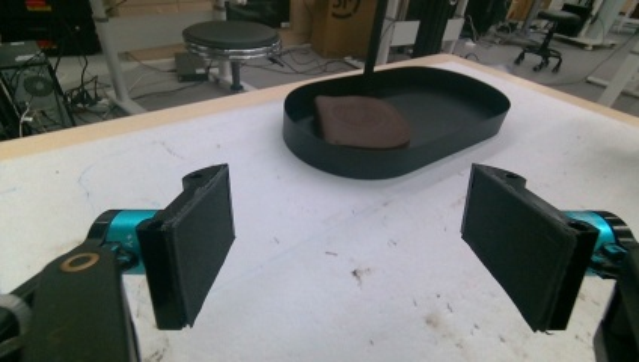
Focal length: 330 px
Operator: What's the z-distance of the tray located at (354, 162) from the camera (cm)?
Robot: 28.0 centimetres
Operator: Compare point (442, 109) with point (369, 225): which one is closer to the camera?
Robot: Point (369, 225)
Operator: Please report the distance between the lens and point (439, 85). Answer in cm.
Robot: 47.4 centimetres
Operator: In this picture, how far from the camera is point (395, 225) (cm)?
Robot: 24.9 centimetres
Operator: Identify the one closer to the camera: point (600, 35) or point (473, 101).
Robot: Point (473, 101)
